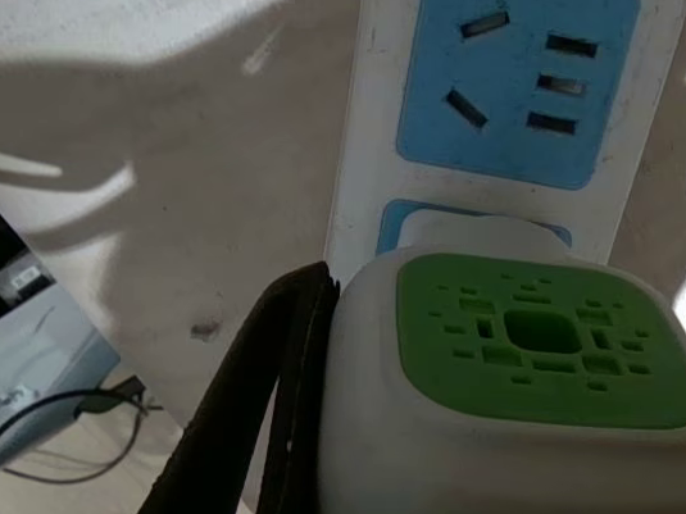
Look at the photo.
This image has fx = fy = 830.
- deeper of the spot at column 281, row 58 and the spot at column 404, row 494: spot at column 281, row 58
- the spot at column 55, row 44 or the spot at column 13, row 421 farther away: spot at column 13, row 421
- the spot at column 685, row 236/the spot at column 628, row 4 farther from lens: spot at column 685, row 236
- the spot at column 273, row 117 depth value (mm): 179
